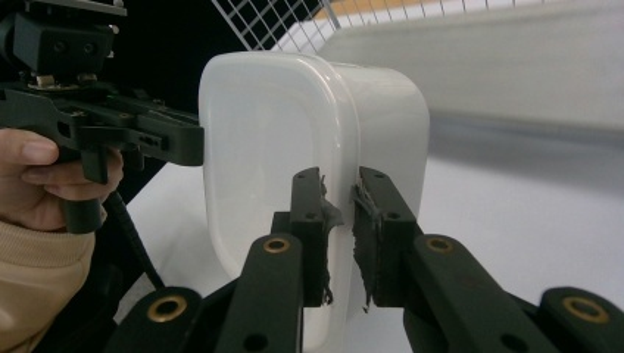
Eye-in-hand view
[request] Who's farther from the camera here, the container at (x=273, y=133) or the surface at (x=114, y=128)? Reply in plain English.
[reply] The surface at (x=114, y=128) is the more distant one.
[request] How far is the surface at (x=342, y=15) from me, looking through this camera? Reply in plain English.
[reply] Roughly 55.8 centimeters from the viewpoint.
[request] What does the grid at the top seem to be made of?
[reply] Metal wire, it seems
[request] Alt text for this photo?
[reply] Black gripper jaws at the edge of a glossy white container, with a hand holding a black device at left.
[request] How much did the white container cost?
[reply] The photo doesn't show its price, so I can't tell.
